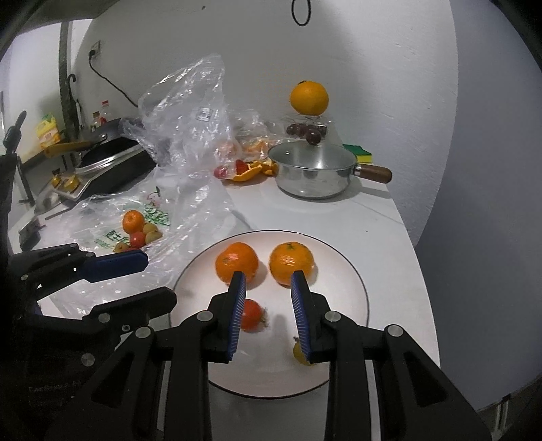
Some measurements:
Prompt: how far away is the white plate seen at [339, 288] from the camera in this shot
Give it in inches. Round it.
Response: 7

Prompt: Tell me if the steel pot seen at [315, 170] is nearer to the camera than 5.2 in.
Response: no

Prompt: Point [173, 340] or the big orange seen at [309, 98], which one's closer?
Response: point [173, 340]

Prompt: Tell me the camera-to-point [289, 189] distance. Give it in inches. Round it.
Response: 14

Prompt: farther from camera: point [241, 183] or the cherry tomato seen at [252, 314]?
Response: point [241, 183]

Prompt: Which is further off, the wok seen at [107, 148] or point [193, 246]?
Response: wok seen at [107, 148]

